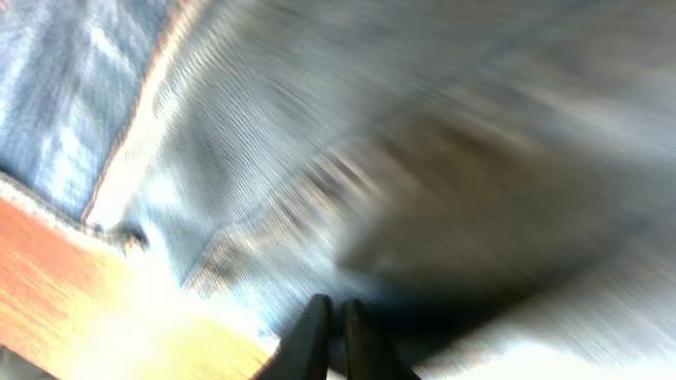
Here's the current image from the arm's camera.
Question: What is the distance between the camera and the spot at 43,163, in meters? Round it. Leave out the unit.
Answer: 0.13

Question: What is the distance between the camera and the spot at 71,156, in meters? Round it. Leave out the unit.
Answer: 0.13

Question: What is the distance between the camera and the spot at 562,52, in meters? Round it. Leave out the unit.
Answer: 0.07

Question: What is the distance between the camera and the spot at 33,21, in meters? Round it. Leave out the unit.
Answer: 0.10

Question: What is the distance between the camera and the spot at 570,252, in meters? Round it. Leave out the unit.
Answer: 0.10

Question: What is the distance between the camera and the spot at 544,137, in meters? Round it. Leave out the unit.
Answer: 0.08

